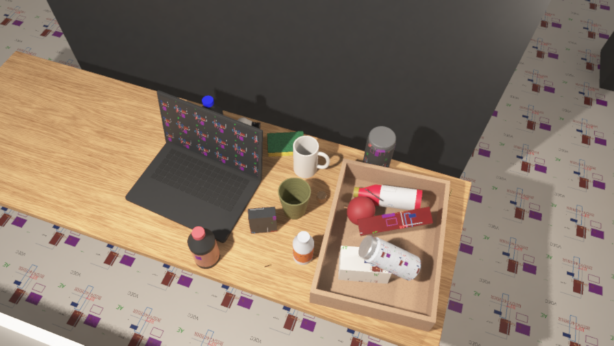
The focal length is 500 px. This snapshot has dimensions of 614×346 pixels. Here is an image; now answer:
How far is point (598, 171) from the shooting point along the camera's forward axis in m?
2.295

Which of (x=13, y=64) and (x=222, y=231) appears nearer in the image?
(x=222, y=231)

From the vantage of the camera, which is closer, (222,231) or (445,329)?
(222,231)

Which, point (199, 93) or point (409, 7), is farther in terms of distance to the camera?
point (199, 93)

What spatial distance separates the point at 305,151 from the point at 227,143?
230 mm

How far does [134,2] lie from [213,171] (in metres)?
0.667

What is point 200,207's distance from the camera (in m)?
1.381

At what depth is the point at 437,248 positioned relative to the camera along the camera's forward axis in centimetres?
127.1

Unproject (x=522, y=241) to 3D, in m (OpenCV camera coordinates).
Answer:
(0.908, 0.287, 2.098)

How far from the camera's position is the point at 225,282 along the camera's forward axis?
50.67 inches

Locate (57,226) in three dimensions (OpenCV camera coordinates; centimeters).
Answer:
(-105.3, 22.7, 209.9)

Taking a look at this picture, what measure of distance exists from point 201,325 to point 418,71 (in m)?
1.212

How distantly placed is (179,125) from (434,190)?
2.447ft

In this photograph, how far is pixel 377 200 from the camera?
136.1 centimetres

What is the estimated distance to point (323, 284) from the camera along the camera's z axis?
4.187 feet

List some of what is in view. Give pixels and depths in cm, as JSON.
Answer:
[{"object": "jar", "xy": [379, 147], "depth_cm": 133.7}, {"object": "box", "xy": [262, 220], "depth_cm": 129.2}]

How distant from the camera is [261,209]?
1.295 metres

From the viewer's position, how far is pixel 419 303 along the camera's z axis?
4.114 ft
